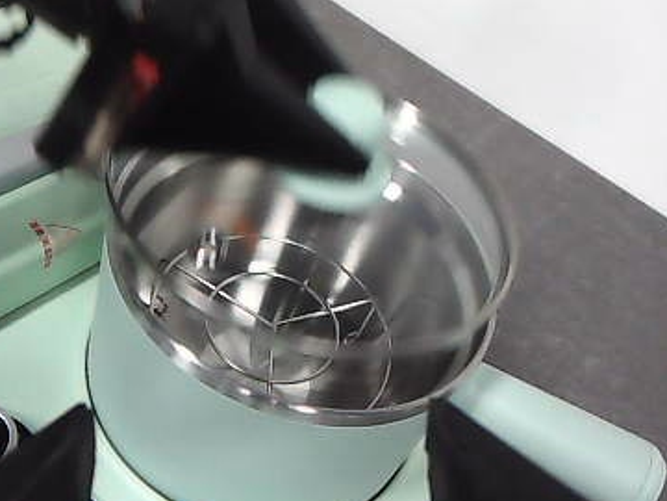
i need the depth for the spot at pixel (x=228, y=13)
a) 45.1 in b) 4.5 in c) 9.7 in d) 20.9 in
c)
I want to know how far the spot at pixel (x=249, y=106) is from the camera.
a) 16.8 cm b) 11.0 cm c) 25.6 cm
c)
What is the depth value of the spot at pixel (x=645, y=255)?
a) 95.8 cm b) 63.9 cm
b)
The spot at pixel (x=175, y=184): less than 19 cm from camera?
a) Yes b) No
b)
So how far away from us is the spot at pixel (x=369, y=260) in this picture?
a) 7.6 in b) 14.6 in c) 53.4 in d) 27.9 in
b)
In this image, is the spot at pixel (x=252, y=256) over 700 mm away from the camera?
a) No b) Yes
a)
